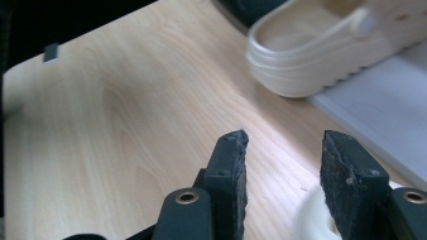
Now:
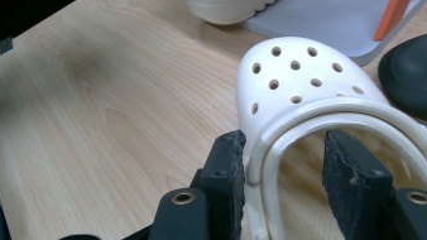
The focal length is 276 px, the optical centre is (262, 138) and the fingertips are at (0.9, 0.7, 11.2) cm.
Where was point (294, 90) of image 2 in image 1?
out of view
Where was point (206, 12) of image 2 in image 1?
[269, 81]
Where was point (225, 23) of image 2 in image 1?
[288, 96]
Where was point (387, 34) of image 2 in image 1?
out of view
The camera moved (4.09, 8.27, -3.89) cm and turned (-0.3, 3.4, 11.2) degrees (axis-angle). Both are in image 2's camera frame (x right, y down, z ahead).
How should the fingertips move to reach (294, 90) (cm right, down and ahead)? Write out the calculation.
In image 1: out of view, so can't triangulate
Depth ≈ 15.2 cm
Right of the camera = (x − centre x) × depth ÷ focal length = (294 − 262) × 15.2 ÷ 276 = 1.8 cm
Down from the camera = (y − centre y) × depth ÷ focal length = (90 − 138) × 15.2 ÷ 276 = -2.6 cm
Offset = (right, down, depth) − fingertips = (1.8, -2.6, 15.2) − (0.9, 0.7, 11.2) = (0.9, -3.3, 4.0) cm
Between the fingers? no
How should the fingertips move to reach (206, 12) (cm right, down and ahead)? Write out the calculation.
In image 1: (269, 81)
Lens distortion: small
Corrected for the turn = (269, 81) rotated by (0.3, -3.4, -11.2) degrees = (241, 81)
Disparity in y = 81 − 12 = 69 px
Pixels from centre = 81 − 138 = -57 px
Depth = (focal length × move down − pixels from centre × move ahead) ÷ disparity = (276 × 8.27 − (-57) × (-3.89)) ÷ 69 = (2282.52 − 221.73) ÷ 69 = 2060.79 ÷ 69 = 29.9 cm
Right of the camera ≈ -6.1 cm
Down from the camera ≈ -13.8 cm
Offset = (right, down, depth) − fingertips = (-6.1, -13.8, 29.9) − (0.9, 0.7, 11.2) = (-7.0, -14.5, 18.7) cm
Between the fingers? no
